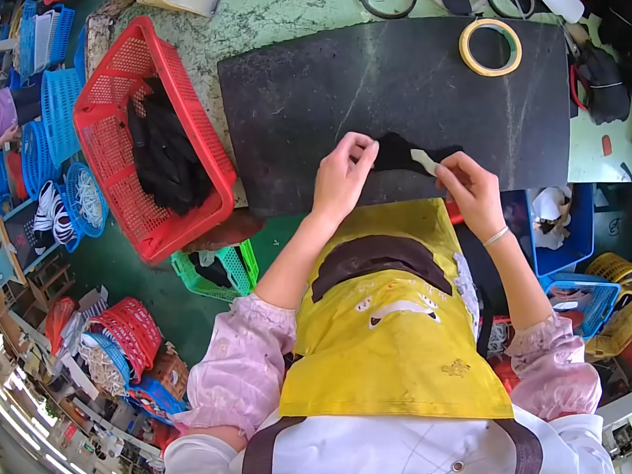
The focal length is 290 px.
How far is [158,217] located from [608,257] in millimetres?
2084

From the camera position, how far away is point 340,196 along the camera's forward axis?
0.35 m

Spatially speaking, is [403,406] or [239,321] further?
[239,321]

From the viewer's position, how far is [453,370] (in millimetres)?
198

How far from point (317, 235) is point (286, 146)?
0.614ft

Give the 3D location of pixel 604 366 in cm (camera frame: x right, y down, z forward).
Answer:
(199.5, 100.6, 114.5)

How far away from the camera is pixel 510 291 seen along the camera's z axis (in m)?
0.32

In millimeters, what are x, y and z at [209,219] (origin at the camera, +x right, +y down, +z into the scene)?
(-169, -25, 437)

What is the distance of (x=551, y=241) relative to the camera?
0.82 m

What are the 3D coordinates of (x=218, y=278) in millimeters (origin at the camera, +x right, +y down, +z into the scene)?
(-499, 208, 1413)

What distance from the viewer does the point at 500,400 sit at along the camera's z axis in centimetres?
17.2

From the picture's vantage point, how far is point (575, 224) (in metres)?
0.75

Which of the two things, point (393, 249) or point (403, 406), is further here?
point (393, 249)

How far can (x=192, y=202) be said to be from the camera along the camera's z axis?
21.25 inches

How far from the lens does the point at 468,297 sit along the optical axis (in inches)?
17.81

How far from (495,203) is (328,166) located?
0.22 meters

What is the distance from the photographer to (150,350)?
2.12 m

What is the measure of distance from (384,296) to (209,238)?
0.43 metres

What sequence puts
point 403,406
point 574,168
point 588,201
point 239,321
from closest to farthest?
point 403,406 < point 239,321 < point 574,168 < point 588,201

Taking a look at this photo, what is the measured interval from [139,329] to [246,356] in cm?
237.9

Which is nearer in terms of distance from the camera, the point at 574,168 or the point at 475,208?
the point at 475,208

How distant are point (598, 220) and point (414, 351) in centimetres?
173.8

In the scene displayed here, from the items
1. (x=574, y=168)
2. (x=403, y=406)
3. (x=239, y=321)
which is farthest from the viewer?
(x=574, y=168)
